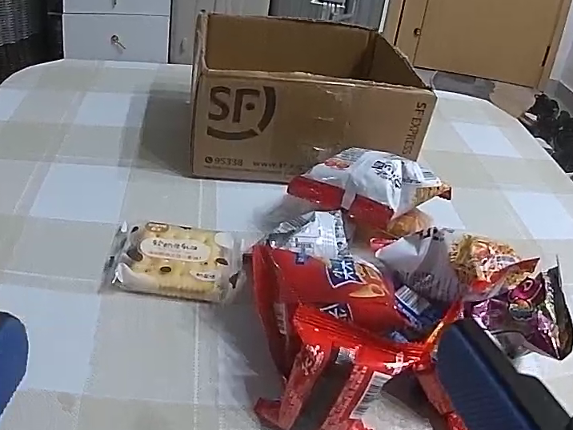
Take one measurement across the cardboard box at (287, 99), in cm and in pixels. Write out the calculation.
Actual span: about 22.4 cm
Endpoints: (193, 94), (434, 108)
Span in the image = sqrt((434 - 193)^2 + (108 - 94)^2) = 241 px
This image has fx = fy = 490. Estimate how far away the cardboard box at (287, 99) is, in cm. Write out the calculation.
Depth = focal length * actual span / span in the image = 490 * 22.4 / 241 = 45.5 cm
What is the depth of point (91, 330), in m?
0.32
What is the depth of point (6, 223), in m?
0.39
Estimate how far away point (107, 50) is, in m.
1.65
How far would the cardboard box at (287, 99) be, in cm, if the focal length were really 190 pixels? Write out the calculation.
Depth = focal length * actual span / span in the image = 190 * 22.4 / 241 = 17.7 cm
